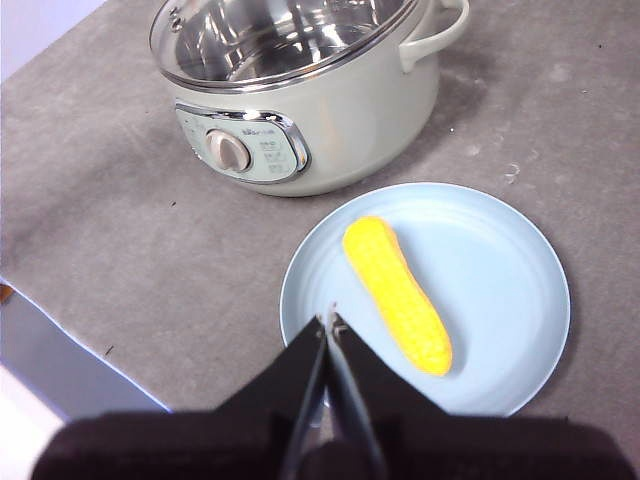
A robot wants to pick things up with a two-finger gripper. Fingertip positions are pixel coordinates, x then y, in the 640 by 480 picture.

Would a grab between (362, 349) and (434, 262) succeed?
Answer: Yes

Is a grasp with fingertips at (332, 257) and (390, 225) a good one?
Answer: No

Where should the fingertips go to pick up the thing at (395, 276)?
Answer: [[364, 316], [430, 281]]

